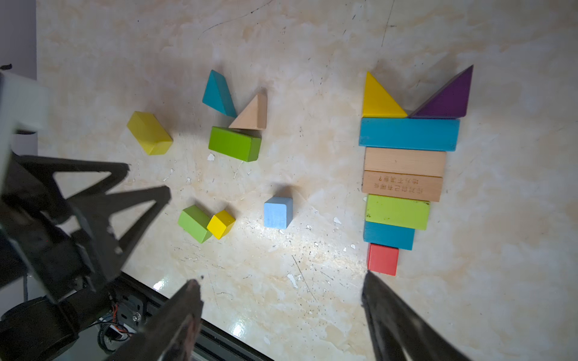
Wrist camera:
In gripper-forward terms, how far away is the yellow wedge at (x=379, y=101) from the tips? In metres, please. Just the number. 0.152
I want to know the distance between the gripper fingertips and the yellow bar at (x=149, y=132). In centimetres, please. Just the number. 30.5
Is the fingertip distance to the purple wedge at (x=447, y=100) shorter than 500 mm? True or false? true
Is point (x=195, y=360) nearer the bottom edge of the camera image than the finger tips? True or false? true
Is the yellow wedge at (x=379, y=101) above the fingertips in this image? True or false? true
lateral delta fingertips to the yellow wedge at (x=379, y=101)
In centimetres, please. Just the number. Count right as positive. 9.6
